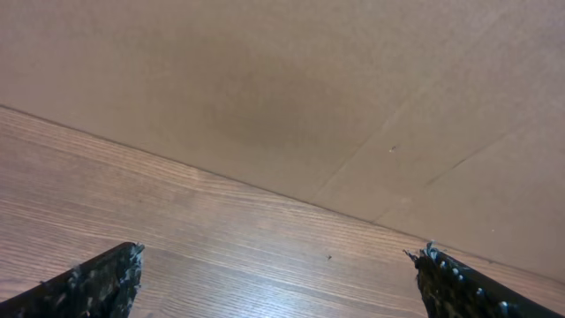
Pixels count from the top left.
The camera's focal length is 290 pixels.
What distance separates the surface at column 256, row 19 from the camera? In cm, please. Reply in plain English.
The distance between the lens and the surface at column 256, row 19 is 30.2 cm.
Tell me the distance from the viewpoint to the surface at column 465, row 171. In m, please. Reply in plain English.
The distance between the lens and the surface at column 465, row 171 is 0.431 m.
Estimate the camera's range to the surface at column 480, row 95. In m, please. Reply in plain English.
Along the camera's viewing axis, the surface at column 480, row 95 is 0.322 m out.
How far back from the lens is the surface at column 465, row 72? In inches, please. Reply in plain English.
Looking through the camera, the surface at column 465, row 72 is about 11.9 in away.
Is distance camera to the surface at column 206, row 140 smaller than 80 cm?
Yes
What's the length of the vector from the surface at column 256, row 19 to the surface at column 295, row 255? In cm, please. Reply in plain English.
The distance separating the surface at column 256, row 19 and the surface at column 295, row 255 is roughly 40.6 cm.
